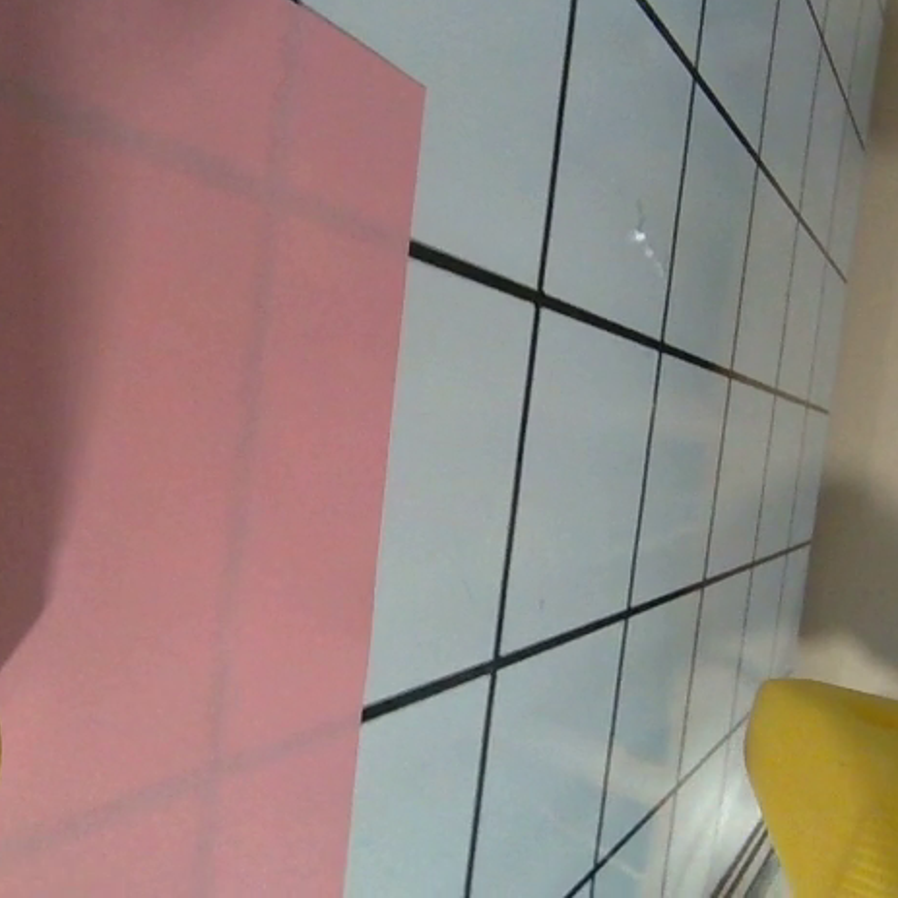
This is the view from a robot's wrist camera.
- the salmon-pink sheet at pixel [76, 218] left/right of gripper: Left
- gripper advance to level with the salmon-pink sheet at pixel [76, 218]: 36 millimetres
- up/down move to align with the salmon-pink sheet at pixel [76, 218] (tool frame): Up by 53 millimetres
